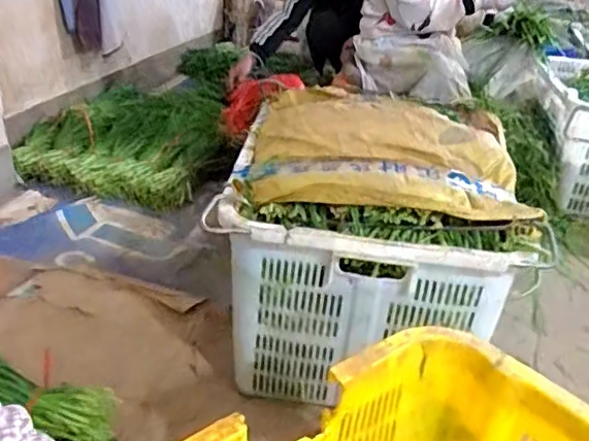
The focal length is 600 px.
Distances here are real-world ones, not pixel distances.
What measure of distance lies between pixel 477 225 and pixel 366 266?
0.176 metres

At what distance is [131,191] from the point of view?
1.651 m

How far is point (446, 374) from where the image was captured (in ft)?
2.217

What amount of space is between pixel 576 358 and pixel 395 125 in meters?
0.617

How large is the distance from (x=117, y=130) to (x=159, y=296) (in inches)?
32.30

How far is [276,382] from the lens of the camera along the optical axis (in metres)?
1.016

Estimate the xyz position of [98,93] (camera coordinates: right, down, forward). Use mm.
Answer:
(-795, -517, 2391)

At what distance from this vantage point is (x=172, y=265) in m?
1.435

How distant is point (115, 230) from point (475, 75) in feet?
4.254

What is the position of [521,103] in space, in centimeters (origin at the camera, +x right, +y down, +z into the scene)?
(75.1, -38.8, 202.1)

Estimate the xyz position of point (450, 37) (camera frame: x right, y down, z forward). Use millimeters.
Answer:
(531, -625, 2070)

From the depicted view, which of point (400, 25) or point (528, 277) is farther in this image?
point (400, 25)

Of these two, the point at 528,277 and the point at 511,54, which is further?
the point at 511,54

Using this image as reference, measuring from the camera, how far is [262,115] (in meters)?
1.347

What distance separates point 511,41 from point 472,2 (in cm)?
18.4

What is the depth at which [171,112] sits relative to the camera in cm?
202.1

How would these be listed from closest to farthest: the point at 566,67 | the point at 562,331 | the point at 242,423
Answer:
the point at 242,423 → the point at 562,331 → the point at 566,67

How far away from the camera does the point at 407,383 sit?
0.687m

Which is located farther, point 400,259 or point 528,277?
point 528,277

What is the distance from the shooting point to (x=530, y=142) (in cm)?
185.8

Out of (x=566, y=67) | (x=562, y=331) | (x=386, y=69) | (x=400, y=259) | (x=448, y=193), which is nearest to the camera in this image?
(x=400, y=259)

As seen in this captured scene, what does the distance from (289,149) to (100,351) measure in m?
0.545

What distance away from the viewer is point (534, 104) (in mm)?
2084
